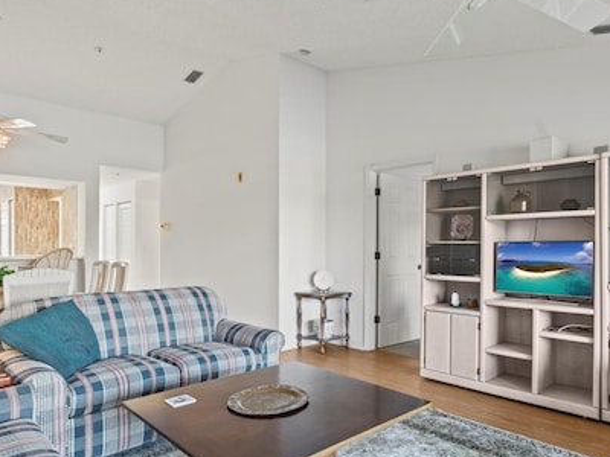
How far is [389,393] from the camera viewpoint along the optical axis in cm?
222

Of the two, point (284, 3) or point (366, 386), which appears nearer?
point (366, 386)

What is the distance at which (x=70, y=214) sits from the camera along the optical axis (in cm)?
706

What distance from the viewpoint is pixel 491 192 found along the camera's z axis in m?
3.77

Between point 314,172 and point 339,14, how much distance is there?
196 cm

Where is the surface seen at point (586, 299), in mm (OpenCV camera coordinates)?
(2063, 521, 3146)

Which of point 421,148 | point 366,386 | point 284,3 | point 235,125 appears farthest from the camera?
point 235,125

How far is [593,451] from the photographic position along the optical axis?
2.48 metres

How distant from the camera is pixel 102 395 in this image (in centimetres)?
251

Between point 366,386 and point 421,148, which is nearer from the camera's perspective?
point 366,386

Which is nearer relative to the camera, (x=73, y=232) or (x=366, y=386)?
(x=366, y=386)

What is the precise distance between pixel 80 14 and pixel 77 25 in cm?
26

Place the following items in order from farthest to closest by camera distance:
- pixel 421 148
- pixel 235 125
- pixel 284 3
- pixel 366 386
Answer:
pixel 235 125 > pixel 421 148 > pixel 284 3 > pixel 366 386

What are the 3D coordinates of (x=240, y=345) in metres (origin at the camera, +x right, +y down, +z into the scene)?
(-0.46, 0.85, 3.27)

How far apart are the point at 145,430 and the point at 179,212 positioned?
4740 millimetres

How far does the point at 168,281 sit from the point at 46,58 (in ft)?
11.1

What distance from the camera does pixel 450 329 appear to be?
3.85m

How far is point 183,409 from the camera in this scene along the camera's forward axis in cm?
206

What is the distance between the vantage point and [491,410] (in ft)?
10.5

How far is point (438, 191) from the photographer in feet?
14.0

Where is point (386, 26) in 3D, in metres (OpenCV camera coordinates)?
(0.73, -1.77, 4.05)

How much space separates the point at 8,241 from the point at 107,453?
7331 mm

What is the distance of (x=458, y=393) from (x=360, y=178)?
268 cm
